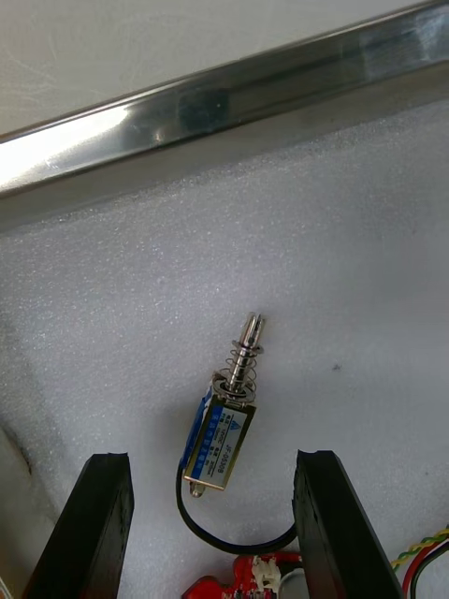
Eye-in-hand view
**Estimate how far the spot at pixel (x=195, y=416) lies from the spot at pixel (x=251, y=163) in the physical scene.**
81 mm

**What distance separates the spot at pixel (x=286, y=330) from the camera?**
117 mm

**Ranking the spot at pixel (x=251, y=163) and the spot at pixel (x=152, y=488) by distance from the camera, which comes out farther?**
the spot at pixel (x=152, y=488)

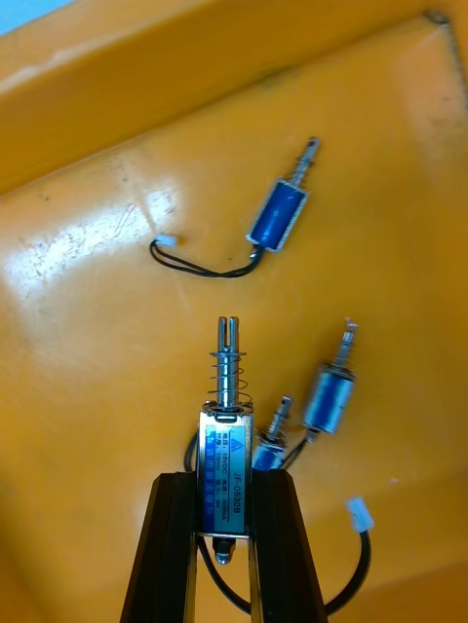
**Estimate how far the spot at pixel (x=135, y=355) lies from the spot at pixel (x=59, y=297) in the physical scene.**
47 mm

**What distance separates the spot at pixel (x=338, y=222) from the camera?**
179 mm

